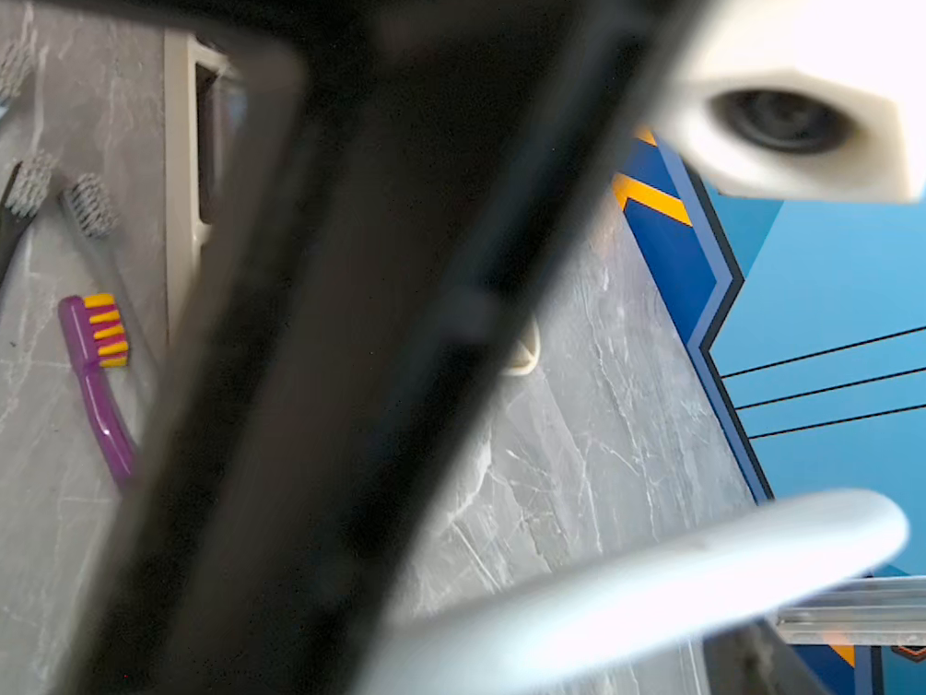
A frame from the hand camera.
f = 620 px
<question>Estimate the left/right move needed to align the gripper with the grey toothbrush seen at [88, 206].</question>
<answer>Left 15 centimeters</answer>
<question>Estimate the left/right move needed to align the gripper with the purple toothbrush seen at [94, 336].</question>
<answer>Left 14 centimeters</answer>
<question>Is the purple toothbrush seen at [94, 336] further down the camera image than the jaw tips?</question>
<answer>No</answer>
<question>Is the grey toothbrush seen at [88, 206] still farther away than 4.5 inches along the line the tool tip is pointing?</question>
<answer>Yes</answer>
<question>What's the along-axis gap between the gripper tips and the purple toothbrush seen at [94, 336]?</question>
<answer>11 centimeters</answer>
